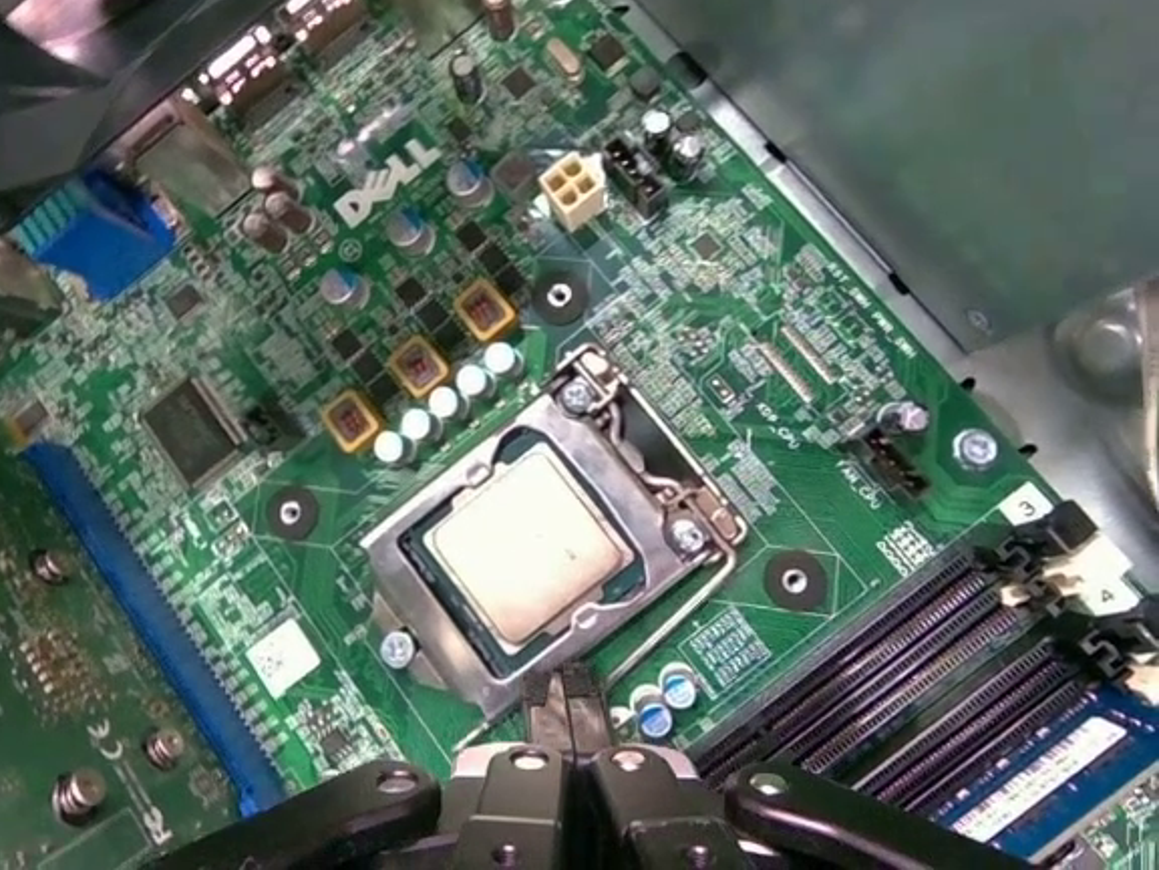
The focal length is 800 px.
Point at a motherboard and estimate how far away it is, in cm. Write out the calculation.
Location: (485, 385)
Opposite edges: (237, 792), (849, 273)
Apparent span = sqrt((849 - 237)^2 + (792 - 273)^2) = 802 px
Actual span: about 15.8 cm
Depth = focal length * actual span / apparent span = 800 * 15.8 / 802 = 15.8 cm
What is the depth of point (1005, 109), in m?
0.106
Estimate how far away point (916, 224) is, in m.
0.146
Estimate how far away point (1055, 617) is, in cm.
14.0
